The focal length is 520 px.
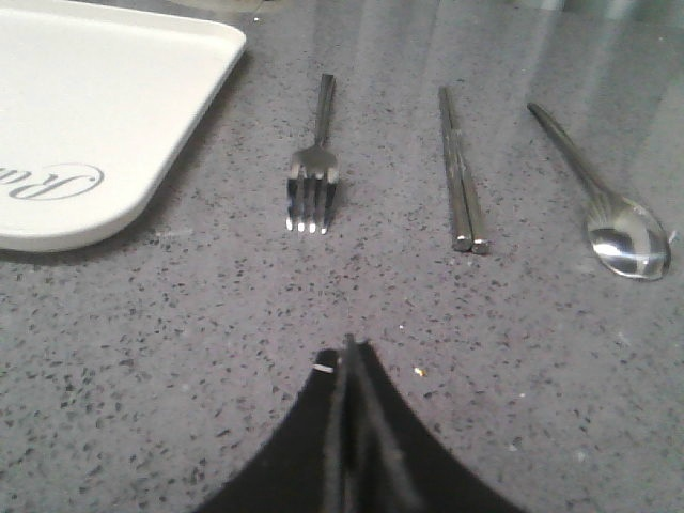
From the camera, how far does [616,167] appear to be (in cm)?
30.9

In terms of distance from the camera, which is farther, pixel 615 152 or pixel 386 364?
pixel 615 152

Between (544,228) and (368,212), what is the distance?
8.4 centimetres

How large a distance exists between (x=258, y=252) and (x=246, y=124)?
0.378 ft

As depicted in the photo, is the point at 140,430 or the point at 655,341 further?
the point at 655,341

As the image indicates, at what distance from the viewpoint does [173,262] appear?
199 mm

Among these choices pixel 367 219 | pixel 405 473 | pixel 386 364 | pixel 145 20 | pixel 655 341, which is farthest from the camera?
pixel 145 20

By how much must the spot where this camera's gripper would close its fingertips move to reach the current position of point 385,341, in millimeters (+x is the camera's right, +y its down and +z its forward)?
(13, 1, 64)

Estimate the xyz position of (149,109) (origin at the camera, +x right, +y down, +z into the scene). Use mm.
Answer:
(-106, -75, 295)

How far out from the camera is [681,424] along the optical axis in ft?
0.547

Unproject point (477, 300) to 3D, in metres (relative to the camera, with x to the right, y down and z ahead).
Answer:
(0.053, 0.022, 0.202)

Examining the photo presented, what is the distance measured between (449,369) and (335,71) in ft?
0.890

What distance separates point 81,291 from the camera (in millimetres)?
182

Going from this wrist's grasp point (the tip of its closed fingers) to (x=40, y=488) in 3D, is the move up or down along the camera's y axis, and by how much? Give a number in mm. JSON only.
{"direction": "down", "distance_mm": 28}

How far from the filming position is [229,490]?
0.066 m

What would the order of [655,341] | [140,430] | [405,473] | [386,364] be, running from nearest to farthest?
[405,473]
[140,430]
[386,364]
[655,341]

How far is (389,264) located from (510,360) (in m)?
0.060

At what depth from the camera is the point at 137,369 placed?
0.160 meters

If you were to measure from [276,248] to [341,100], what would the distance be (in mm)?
162

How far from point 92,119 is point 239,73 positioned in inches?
4.46

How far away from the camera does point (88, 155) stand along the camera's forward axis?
9.83 inches

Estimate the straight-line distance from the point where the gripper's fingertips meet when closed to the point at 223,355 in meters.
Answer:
0.065

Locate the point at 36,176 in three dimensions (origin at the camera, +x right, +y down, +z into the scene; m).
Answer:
(-0.131, -0.029, 0.231)

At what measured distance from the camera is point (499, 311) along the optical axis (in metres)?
0.198

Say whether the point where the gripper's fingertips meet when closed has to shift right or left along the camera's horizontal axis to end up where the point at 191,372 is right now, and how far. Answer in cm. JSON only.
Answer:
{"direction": "left", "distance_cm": 4.8}

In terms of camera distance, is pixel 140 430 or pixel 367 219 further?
pixel 367 219

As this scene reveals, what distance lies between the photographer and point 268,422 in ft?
0.494
